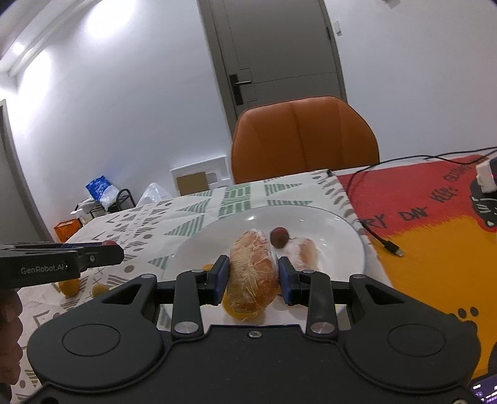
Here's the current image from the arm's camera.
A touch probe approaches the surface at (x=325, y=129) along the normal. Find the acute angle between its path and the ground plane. roughly 17°
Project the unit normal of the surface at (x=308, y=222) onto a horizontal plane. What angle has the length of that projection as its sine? roughly 37°
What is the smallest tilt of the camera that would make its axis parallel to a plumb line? roughly 65°
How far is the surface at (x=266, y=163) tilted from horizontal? roughly 67°
